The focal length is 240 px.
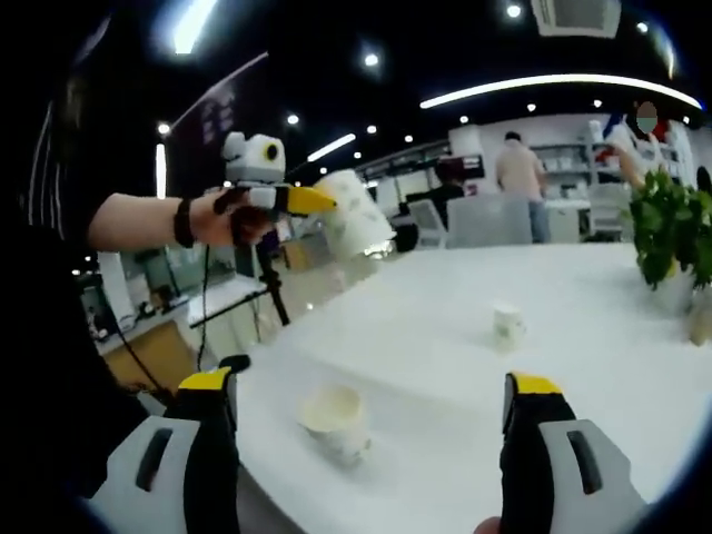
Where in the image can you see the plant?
(673,233)

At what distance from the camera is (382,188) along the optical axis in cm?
540.9

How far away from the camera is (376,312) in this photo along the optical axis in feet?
2.210

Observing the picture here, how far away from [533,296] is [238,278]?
3.293 feet

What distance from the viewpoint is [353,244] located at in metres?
0.221

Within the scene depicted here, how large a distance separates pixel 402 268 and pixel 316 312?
45.2cm

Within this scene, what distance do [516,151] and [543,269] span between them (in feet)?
6.367

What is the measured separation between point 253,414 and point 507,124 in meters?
5.645

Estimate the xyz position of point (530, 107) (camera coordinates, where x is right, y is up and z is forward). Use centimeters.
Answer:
(318.1, 322.5, 296.1)

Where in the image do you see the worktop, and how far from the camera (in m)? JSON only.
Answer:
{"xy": [445, 367], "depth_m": 0.376}

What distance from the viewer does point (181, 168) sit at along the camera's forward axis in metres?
0.599

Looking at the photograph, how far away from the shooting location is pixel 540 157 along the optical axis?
3.378 meters

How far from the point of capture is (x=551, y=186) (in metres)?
3.416

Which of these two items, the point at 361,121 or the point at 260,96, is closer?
the point at 260,96

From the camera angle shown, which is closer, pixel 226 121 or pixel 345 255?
pixel 345 255

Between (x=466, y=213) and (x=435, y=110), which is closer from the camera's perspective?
(x=466, y=213)

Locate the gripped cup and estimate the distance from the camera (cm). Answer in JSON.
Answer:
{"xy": [356, 217], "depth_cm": 21.9}

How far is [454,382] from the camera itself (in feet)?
1.098

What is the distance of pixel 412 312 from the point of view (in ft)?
2.041

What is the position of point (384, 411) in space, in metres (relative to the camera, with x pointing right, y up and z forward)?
(0.024, -0.213, 0.314)
